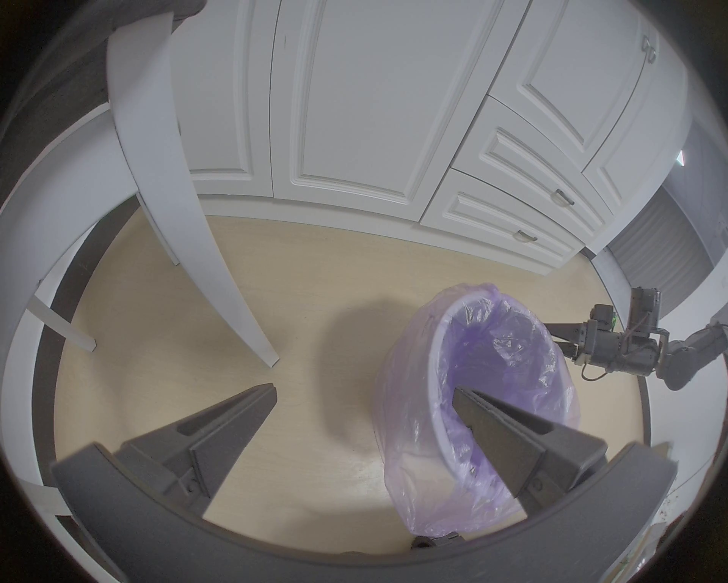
> Which is farther out, the point at x=498, y=242 or the point at x=293, y=467?
(A) the point at x=498, y=242 (B) the point at x=293, y=467
(A)
> How far from the camera would you say the point at x=228, y=169 is?
(A) 21.7 cm (B) 36.9 cm
(B)
> i need the depth for the point at x=220, y=348
(A) 18.1 cm (B) 57.5 cm (C) 32.2 cm
(C)
> So how far away from us is the point at x=367, y=178 in this picture?
(A) 42.5 cm (B) 205.4 cm (C) 93.5 cm (D) 19.4 cm
(A)
> camera to the point at x=458, y=159 distance pls
(A) 36.9 cm (B) 75.8 cm
(A)
> How far off is the point at x=468, y=131 from whoever took this picture?
(A) 31.2 cm (B) 18.6 cm
(A)
